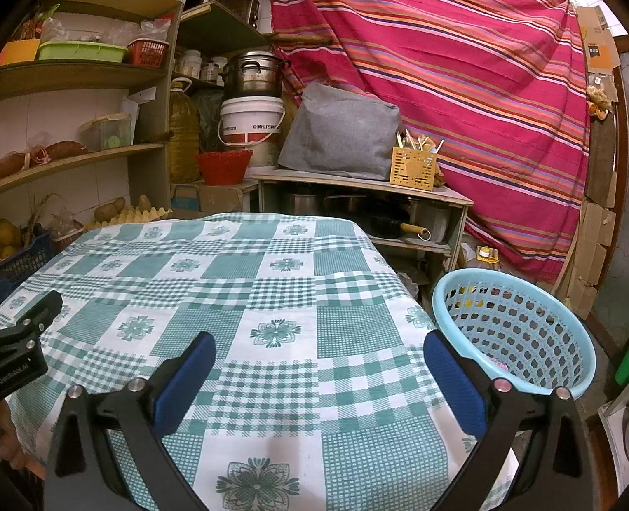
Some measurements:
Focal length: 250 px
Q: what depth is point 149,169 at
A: Approximately 0.819 m.
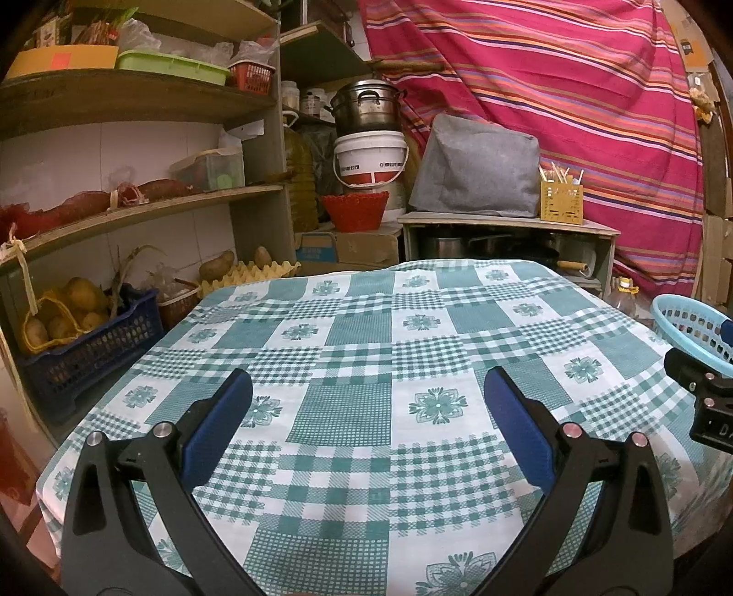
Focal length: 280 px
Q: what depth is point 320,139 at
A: Approximately 1.120 m.
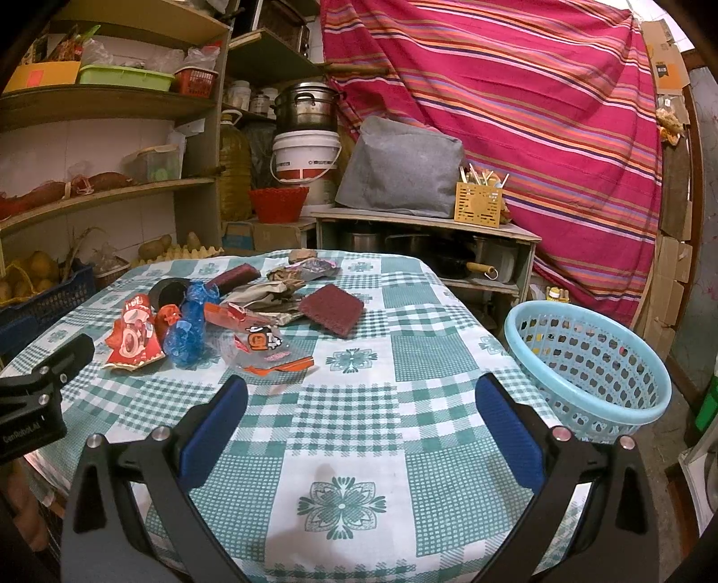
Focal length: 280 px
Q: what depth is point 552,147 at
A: Approximately 0.879 m.
